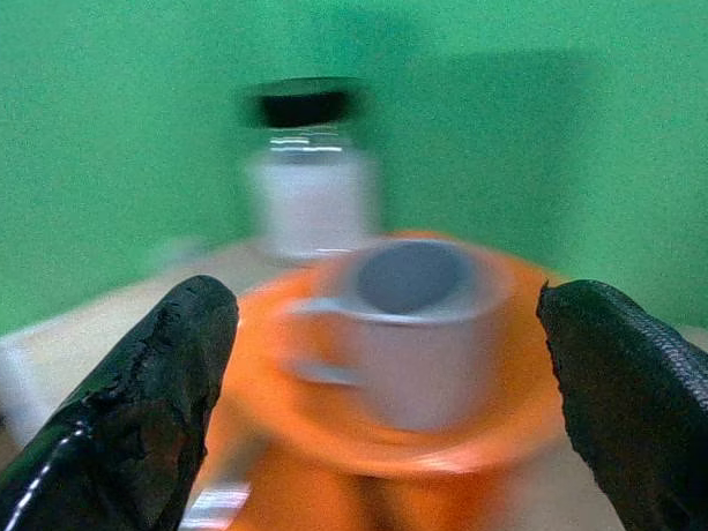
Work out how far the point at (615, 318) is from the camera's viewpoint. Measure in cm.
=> 7.7 cm.
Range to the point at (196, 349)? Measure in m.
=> 0.078 m.
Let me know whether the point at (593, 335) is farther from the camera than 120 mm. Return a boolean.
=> False
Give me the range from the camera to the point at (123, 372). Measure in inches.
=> 2.5 in.
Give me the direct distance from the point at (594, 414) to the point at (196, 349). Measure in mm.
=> 69 mm.
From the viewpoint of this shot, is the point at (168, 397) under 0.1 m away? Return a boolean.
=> True
